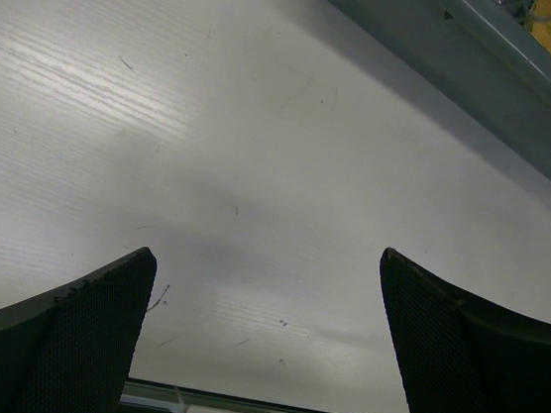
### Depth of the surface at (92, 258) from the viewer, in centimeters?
30.6 cm

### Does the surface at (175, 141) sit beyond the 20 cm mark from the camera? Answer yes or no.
Yes

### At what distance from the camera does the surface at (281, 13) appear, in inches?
12.7 in

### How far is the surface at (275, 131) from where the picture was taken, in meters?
0.338 m

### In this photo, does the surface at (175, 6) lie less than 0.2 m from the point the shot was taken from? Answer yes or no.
No

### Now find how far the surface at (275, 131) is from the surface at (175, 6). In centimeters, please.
12.3 cm

